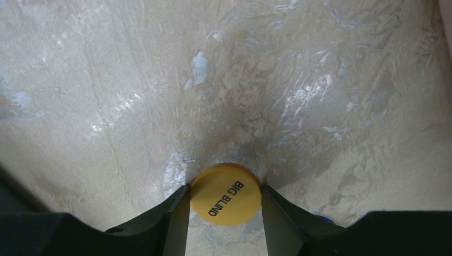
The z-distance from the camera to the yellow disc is 5.8 inches.
